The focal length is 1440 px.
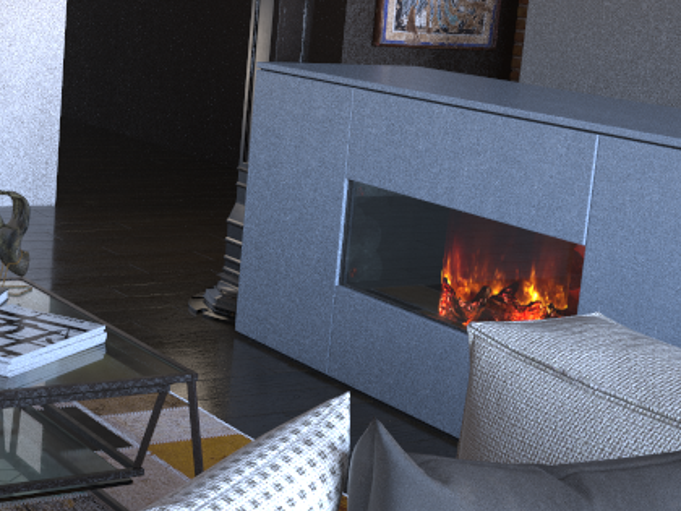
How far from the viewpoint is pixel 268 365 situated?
13.6 ft

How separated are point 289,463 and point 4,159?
5144 mm

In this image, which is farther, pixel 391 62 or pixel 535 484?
pixel 391 62

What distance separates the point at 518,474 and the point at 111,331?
162 centimetres

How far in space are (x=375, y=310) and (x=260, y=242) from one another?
57 centimetres

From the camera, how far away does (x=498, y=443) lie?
199cm

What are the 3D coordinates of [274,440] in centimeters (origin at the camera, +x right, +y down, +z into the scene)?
(-6, 16, 124)

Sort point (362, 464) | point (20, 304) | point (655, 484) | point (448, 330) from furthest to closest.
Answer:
point (448, 330) → point (20, 304) → point (655, 484) → point (362, 464)

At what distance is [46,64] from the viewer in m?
6.14

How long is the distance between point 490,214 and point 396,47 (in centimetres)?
389

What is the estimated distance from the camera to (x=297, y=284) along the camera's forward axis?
415 cm

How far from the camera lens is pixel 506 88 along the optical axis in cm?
400

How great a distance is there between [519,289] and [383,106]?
66 cm

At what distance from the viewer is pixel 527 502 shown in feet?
4.08

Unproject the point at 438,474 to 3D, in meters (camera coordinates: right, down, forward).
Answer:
(0.08, 0.18, 1.19)

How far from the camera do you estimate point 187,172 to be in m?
7.60

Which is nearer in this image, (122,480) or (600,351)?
(600,351)

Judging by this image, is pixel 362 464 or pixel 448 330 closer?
pixel 362 464

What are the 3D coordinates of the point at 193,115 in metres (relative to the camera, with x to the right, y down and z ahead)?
(-0.84, -0.80, 8.23)

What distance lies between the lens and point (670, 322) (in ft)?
10.1

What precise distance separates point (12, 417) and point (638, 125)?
149 centimetres

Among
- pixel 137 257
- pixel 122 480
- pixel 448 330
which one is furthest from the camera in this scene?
pixel 137 257

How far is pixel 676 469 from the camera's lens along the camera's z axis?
1432mm
